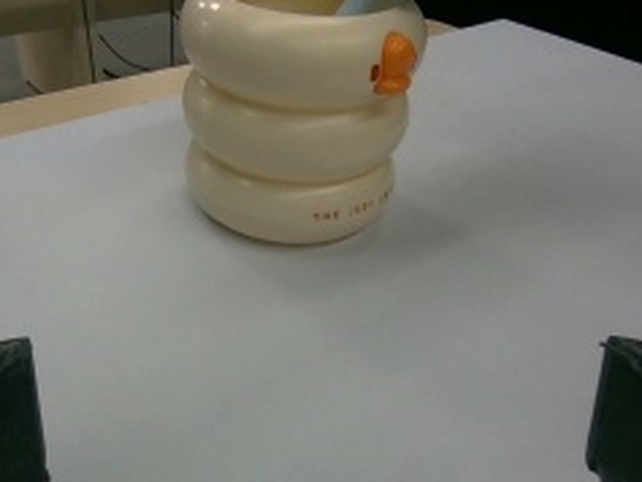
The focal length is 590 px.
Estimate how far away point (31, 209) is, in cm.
29.3
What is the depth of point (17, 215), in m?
0.288
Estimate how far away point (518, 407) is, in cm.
21.8
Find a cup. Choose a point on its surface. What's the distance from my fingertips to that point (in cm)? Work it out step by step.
Where the fingertips would meet: pixel (317, 356), depth ≈ 11.4 cm
Cup: pixel (299, 82), depth ≈ 22.1 cm
Forward = object depth - fingertip depth = 22.1 - 11.4 = 10.7 cm
Right of the fingertips ≈ 0.2 cm
Down from the fingertips ≈ -9.6 cm
Total distance = √(forward² + right² + down²) = √(10.7² + 0.2² + (-9.6)²) = 14.4 cm
